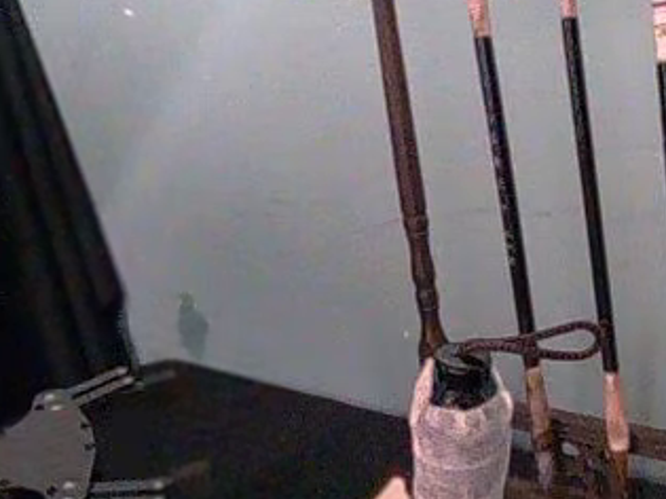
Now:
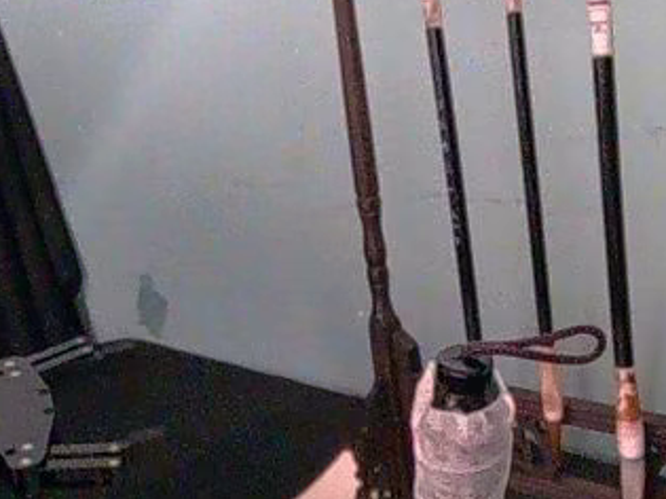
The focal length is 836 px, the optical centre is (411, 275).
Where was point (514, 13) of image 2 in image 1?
[569, 18]
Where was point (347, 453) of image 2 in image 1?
[398, 481]
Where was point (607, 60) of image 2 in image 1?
out of view
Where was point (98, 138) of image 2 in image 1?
[136, 159]
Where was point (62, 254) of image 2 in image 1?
[102, 276]
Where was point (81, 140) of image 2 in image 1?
[119, 161]
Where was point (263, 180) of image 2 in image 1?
[302, 198]
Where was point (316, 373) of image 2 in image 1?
[361, 394]
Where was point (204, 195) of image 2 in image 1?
[243, 214]
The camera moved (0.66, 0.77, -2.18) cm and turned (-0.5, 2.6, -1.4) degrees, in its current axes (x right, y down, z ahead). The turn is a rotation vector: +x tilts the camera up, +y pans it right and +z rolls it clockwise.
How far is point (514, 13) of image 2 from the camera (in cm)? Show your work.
Match in image 1: (569, 18)
Lens distortion: small
Without the rotation = (569, 18) rotated by (0.5, -2.6, 1.4) degrees = (537, 15)
Shift in x = 537 - 514 = 23 px
Pixels from centre = 537 - 411 = 126 px
Depth = (focal length * move right - pixels from centre * move ahead) / shift = (836 * 0.66 - 126 * (-2.18)) / 23 = (551.76 - (-274.68)) / 23 = 826.44 / 23 = 35.9 cm
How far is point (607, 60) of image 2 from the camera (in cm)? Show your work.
Match in image 1: out of view, so can't triangulate
Depth by eye: about 33.3 cm
